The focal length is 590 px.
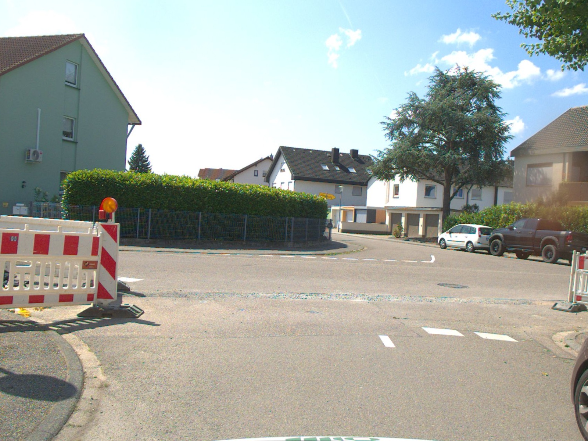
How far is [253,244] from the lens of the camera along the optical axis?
24725 mm

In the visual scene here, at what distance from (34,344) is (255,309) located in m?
3.33

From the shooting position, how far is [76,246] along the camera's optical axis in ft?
26.1

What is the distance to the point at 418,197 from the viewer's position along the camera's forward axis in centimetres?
6487

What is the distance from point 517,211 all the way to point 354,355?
31.9 metres

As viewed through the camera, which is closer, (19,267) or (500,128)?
(19,267)

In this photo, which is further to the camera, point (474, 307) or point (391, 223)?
point (391, 223)

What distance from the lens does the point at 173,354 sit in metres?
6.41

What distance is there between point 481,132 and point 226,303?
128ft

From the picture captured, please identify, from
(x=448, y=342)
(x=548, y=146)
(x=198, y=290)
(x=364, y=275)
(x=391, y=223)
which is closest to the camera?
(x=448, y=342)

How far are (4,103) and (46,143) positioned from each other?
315 cm

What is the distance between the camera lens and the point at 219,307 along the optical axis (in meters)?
9.12

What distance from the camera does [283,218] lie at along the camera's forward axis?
26.2 meters

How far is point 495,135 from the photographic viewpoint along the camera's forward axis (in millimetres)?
45648

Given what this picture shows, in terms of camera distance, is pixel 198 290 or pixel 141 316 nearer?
pixel 141 316

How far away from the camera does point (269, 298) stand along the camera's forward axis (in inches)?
403

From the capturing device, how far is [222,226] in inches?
951

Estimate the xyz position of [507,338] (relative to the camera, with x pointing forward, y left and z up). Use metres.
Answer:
(8.15, -2.95, -1.55)

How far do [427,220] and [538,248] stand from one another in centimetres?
2440

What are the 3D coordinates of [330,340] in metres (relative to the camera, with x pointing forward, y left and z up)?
(7.18, -0.45, -1.39)

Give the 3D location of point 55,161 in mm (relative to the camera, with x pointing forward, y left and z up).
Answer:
(30323, 12152, 2854)

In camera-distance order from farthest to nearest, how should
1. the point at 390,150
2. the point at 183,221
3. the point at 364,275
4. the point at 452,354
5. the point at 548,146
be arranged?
the point at 390,150
the point at 548,146
the point at 183,221
the point at 364,275
the point at 452,354

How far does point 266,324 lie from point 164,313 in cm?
151
